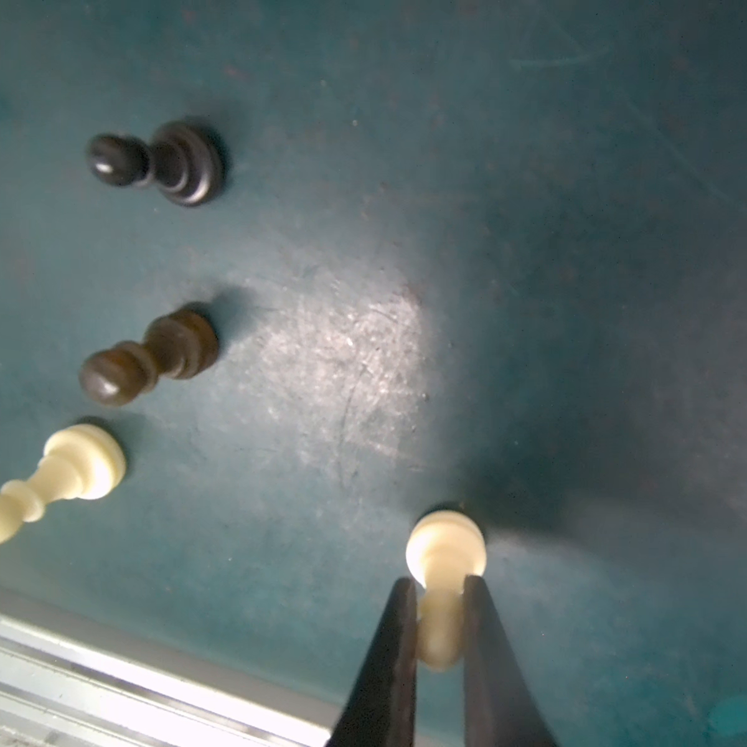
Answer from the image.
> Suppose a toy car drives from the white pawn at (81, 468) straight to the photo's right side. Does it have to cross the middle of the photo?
yes
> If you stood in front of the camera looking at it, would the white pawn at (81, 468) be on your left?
no
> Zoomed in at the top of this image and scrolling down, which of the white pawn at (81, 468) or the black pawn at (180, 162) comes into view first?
the black pawn
